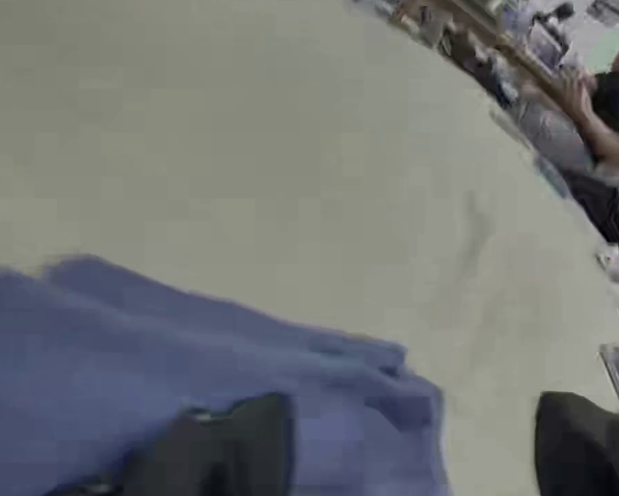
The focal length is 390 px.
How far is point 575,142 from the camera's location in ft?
4.208

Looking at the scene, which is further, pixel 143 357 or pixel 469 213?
pixel 469 213

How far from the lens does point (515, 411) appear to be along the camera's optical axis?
0.795 feet

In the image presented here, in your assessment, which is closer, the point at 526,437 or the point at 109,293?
the point at 109,293

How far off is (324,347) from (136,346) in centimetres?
9.4

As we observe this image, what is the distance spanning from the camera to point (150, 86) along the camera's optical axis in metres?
0.269

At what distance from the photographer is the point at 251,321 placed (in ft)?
0.633

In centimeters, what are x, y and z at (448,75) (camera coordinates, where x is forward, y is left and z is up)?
(93.5, -35.9, 46.9)

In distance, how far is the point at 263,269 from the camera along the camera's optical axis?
0.732 feet

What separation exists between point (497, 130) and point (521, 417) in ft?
2.461

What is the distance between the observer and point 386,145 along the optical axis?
0.413 m

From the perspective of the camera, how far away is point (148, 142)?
0.773ft

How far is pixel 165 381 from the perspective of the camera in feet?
0.496

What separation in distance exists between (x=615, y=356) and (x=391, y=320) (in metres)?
0.346

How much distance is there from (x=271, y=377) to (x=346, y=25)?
71.9cm

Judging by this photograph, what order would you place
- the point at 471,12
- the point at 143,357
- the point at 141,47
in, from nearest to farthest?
1. the point at 143,357
2. the point at 141,47
3. the point at 471,12

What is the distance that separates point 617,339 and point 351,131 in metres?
0.462

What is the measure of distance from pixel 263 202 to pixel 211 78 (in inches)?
5.60

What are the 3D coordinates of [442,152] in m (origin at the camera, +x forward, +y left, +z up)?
(0.491, -0.176, 0.128)

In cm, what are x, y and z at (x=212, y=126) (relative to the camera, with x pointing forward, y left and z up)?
(27.9, 7.5, 8.7)

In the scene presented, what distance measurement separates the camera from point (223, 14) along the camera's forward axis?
423 millimetres

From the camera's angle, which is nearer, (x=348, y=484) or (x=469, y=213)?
(x=348, y=484)

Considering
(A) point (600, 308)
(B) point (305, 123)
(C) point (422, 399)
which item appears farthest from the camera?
(A) point (600, 308)
